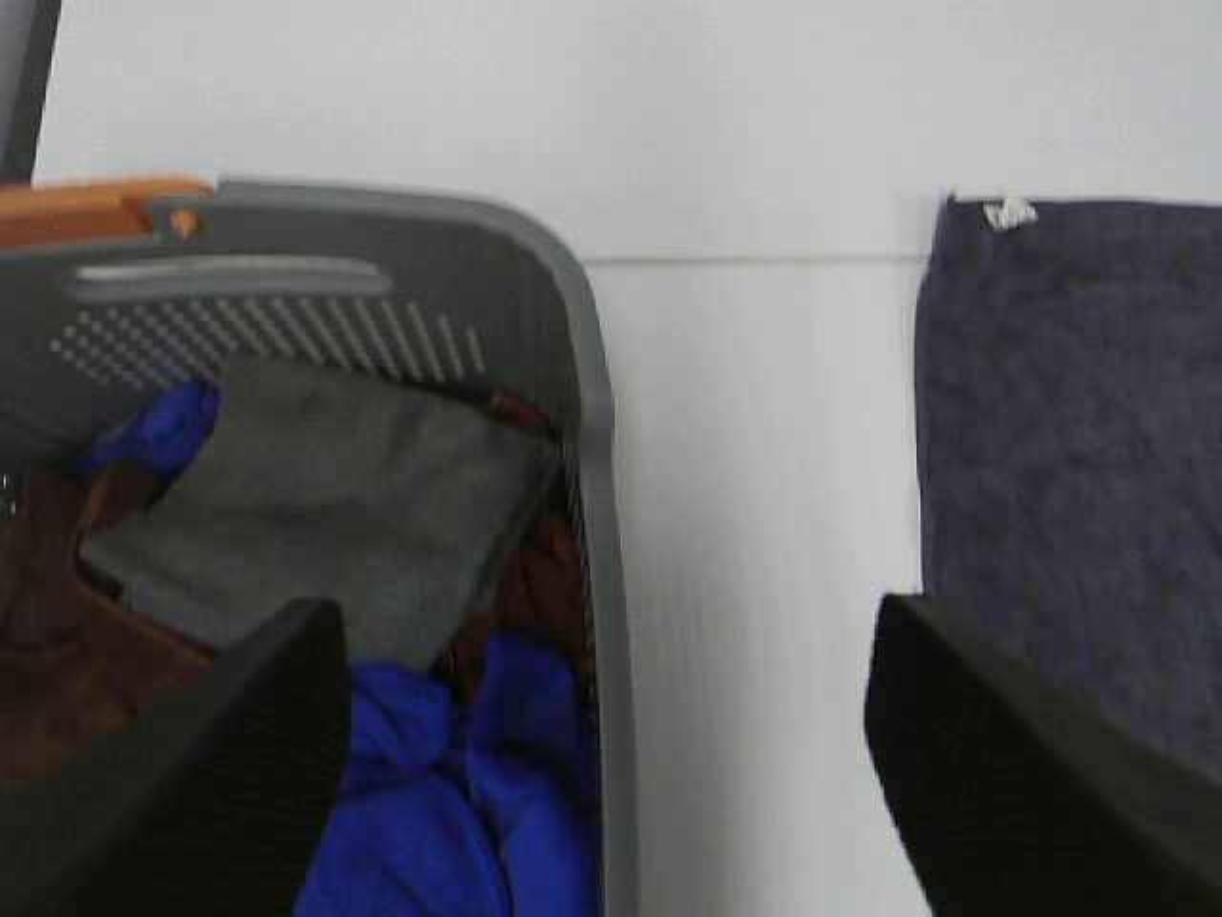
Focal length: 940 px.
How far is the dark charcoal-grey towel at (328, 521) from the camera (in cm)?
42.4
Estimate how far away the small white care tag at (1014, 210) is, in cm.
54.3
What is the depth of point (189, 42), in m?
0.540
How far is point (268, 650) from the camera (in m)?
0.099
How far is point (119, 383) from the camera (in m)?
0.415
